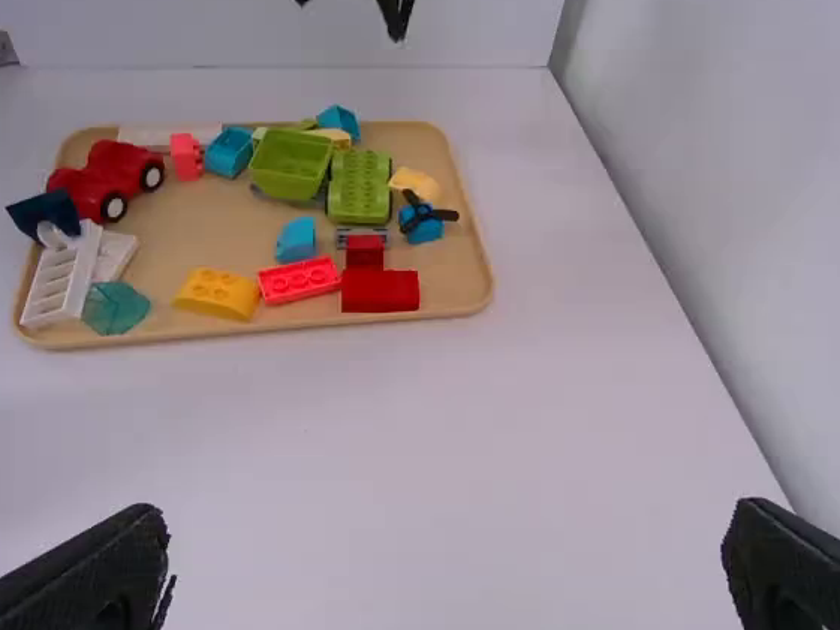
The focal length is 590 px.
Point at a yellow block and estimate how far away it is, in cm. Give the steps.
Location: (217, 295)
Endpoints: (182, 286), (258, 302)
Size in the image = sqrt((258 - 182)**2 + (302 - 286)**2) = 78 px
Actual size ~ 5.9 cm
Distance = focal length * actual size / size in the image = 590 * 5.9 / 78 = 44.6 cm
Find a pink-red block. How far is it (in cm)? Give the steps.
Location: (298, 282)
Endpoints: (259, 289), (337, 272)
Size in the image = sqrt((337 - 259)**2 + (289 - 272)**2) = 80 px
Actual size ~ 6.6 cm
Distance = focal length * actual size / size in the image = 590 * 6.6 / 80 = 48.7 cm
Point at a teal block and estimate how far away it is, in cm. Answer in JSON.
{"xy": [113, 309], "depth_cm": 44.5}
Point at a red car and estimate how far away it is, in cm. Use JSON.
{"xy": [108, 178], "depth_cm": 51.2}
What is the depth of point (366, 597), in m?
0.363
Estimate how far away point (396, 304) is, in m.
0.485
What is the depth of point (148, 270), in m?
0.490
